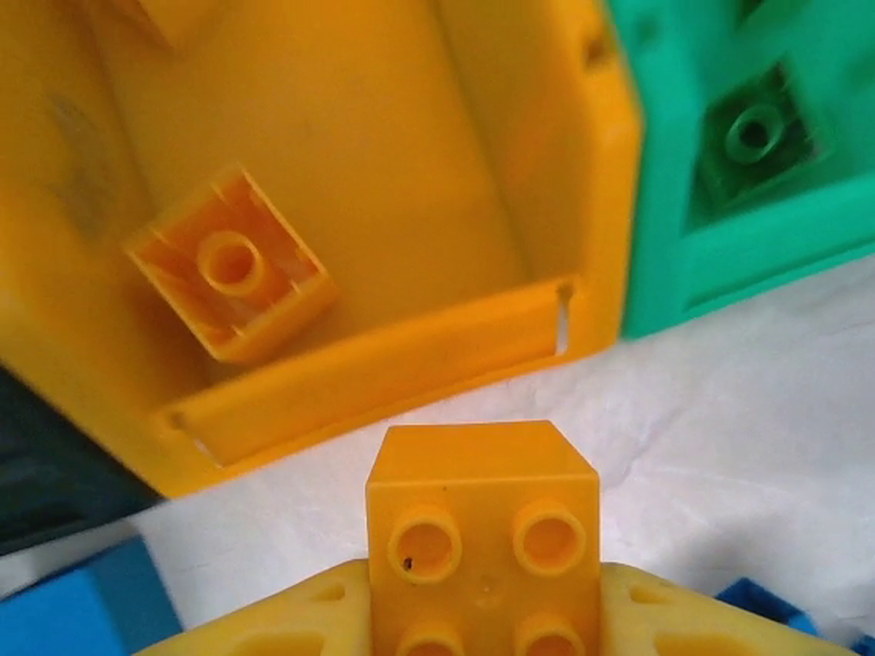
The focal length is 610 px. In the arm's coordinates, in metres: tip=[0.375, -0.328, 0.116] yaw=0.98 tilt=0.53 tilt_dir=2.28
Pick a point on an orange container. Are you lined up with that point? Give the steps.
Orange container: pixel (368, 385)
Going straight down, the gripper lands at: (489, 600)
Error right in the image ≈ -0.020 m
Error up in the image ≈ 0.035 m
Image right, in the arm's axes = (cos(yaw), sin(yaw)) = (cos(0.98), sin(0.98)) = (0.557, 0.830)
Image up, in the arm's axes = (-sin(yaw), cos(yaw)) = (-0.830, 0.557)
Move = error right × image right + error up × image up = -0.020 × (0.557, 0.830) + 0.035 × (-0.830, 0.557) = (-0.040, 0.003) m
Goal = tip + move = (0.375, -0.328) + (-0.040, 0.003) = (0.335, -0.325) m
Length of the move = √((-0.040)² + 0.003²) = 0.040 m
Lined up (within 0.02 m)? 0.040 ≥ 0.02, so no
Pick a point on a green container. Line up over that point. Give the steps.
Green container: pixel (800, 233)
Going straight down, the gripper lands at: (489, 600)
Error right in the image ≈ 0.090 m
Error up in the image ≈ 0.074 m
Image right, in the arm's axes = (cos(yaw), sin(yaw)) = (cos(0.98), sin(0.98)) = (0.557, 0.830)
Image up, in the arm's axes = (-sin(yaw), cos(yaw)) = (-0.830, 0.557)
Move = error right × image right + error up × image up = 0.090 × (0.557, 0.830) + 0.074 × (-0.830, 0.557) = (-0.011, 0.116) m
Goal = tip + move = (0.375, -0.328) + (-0.011, 0.116) = (0.364, -0.212) m
Length of the move = √((-0.011)² + 0.116²) = 0.117 m
Already lined up (within 0.02 m)? 0.117 ≥ 0.02, so no
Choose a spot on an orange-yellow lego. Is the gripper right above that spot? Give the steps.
Orange-yellow lego: pixel (482, 501)
Going straight down, the gripper lands at: (489, 600)
Error right in the image ≈ -0.003 m
Error up in the image ≈ 0.017 m
Image right, in the arm's axes = (cos(yaw), sin(yaw)) = (cos(0.98), sin(0.98)) = (0.557, 0.830)
Image up, in the arm's axes = (-sin(yaw), cos(yaw)) = (-0.830, 0.557)
Move = error right × image right + error up × image up = -0.003 × (0.557, 0.830) + 0.017 × (-0.830, 0.557) = (-0.016, 0.007) m
Goal = tip + move = (0.375, -0.328) + (-0.016, 0.007) = (0.359, -0.321) m
Length of the move = √((-0.016)² + 0.007²) = 0.017 m
Lined up (within 0.02 m)? 0.017 < 0.02, so yes
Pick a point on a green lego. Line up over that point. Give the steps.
Green lego: pixel (755, 136)
Going straight down, the gripper lands at: (489, 600)
Error right in the image ≈ 0.091 m
Error up in the image ≈ 0.109 m
Image right, in the arm's axes = (cos(yaw), sin(yaw)) = (cos(0.98), sin(0.98)) = (0.557, 0.830)
Image up, in the arm's axes = (-sin(yaw), cos(yaw)) = (-0.830, 0.557)
Move = error right × image right + error up × image up = 0.091 × (0.557, 0.830) + 0.109 × (-0.830, 0.557) = (-0.040, 0.136) m
Goal = tip + move = (0.375, -0.328) + (-0.040, 0.136) = (0.335, -0.192) m
Length of the move = √((-0.040)² + 0.136²) = 0.142 m
Already lined up (within 0.02 m)? 0.142 ≥ 0.02, so no
